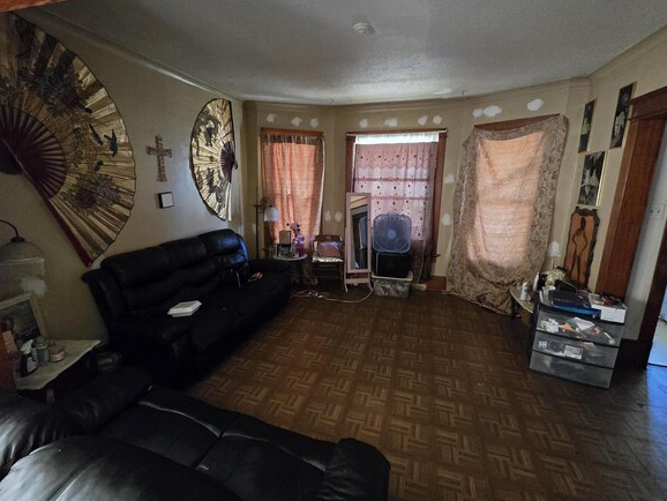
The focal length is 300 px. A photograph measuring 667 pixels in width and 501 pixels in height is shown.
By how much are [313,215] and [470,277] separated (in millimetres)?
2255

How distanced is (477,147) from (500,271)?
1495 mm

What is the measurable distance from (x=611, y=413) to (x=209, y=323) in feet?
9.29

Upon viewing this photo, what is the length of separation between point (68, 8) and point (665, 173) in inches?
161

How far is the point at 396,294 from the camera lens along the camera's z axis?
12.9 ft

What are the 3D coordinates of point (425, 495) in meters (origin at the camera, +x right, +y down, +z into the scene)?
(0.44, 1.18, 1.44)

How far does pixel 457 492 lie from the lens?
1458mm

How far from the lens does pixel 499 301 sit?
3.48 meters

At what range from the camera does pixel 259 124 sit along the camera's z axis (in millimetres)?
4009

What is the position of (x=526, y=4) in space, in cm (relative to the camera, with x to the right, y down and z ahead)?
(104, -132, 160)

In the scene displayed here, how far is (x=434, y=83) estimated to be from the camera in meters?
3.01

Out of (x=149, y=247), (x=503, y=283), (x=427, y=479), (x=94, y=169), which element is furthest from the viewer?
(x=503, y=283)

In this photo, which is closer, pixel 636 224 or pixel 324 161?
pixel 636 224

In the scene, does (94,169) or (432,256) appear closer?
(94,169)

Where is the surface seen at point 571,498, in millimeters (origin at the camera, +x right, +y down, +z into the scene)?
(1143, 1186, 1424)

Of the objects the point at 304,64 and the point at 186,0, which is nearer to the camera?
the point at 186,0

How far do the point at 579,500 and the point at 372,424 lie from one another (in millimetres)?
1042

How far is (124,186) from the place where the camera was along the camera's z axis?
2.44 meters

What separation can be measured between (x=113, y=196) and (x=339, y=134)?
283 cm

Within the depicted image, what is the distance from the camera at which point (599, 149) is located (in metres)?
2.59

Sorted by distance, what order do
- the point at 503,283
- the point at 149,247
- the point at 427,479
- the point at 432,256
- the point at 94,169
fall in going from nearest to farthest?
1. the point at 427,479
2. the point at 94,169
3. the point at 149,247
4. the point at 503,283
5. the point at 432,256

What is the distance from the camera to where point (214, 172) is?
11.5ft

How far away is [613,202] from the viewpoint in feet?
7.66
